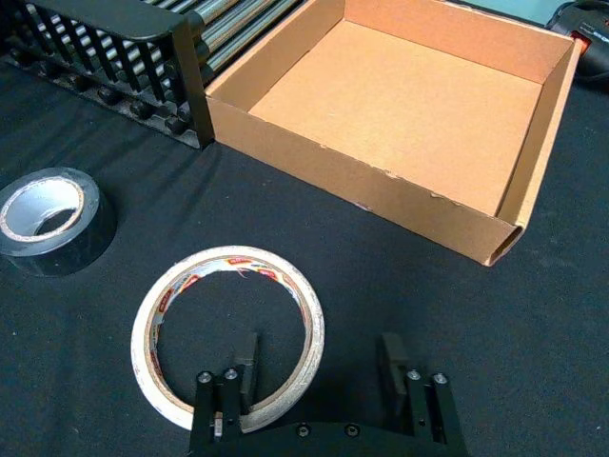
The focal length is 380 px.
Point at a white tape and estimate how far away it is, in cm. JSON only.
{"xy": [238, 259], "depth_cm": 20.7}
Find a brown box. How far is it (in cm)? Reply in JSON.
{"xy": [415, 109], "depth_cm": 28.7}
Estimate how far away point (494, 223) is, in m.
0.187
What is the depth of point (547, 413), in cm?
17.2
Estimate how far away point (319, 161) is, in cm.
22.2
